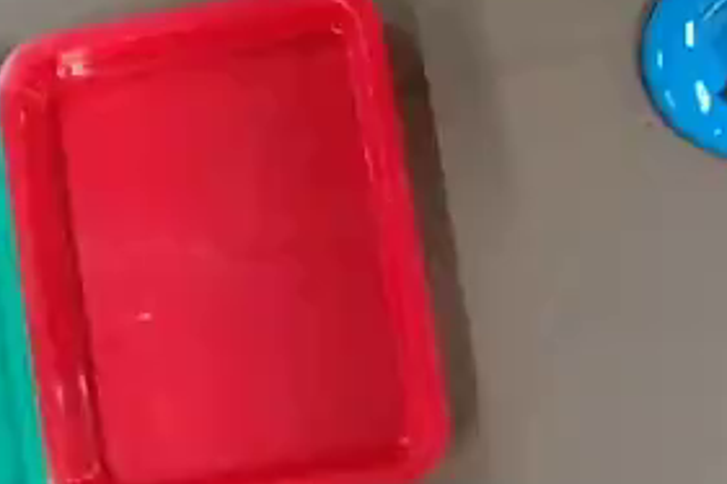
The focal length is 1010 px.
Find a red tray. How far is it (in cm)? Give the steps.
Location: (223, 280)
Edge pixels: (23, 286), (414, 225)
Size in the image = √((414 − 23)² + (286 − 225)²) = 396 px
True size ≈ 26.2 cm
Depth = focal length × true size ÷ size in the image = 1010 × 26.2 ÷ 396 = 66.8 cm
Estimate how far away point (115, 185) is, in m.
0.691
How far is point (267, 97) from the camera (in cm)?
68.2
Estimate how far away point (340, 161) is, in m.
0.674
